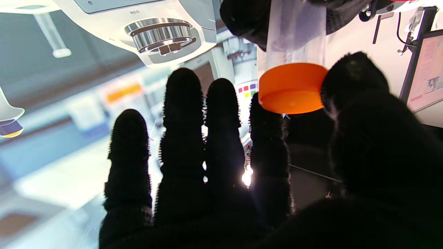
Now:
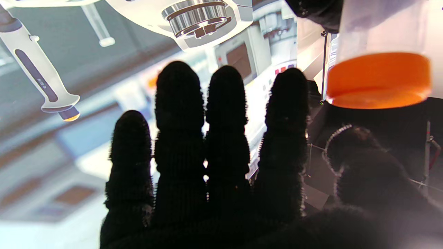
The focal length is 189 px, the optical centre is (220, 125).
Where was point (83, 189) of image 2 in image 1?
[22, 216]
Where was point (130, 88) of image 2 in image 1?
[86, 102]
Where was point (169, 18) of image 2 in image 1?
[132, 34]
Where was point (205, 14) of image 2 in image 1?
[170, 33]
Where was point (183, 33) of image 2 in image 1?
[147, 49]
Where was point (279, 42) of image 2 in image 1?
[241, 63]
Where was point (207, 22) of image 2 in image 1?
[172, 41]
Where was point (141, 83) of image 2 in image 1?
[100, 97]
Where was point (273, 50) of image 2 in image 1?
[236, 70]
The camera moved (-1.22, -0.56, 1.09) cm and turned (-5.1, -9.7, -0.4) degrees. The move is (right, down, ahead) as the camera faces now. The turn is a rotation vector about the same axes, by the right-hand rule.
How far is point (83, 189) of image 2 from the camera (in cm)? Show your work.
Match in image 1: (22, 216)
Lens distortion: too large to triangulate
Estimated depth: about 52.4 cm
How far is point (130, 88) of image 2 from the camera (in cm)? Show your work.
Match in image 1: (86, 102)
Lens distortion: small
Without the rotation = (86, 102) rotated by (5.1, 9.7, 0.4) degrees = (128, 87)
Disparity in x = 128 - 130 = -2 px, too small to triangulate
Estimated depth: about 55.3 cm
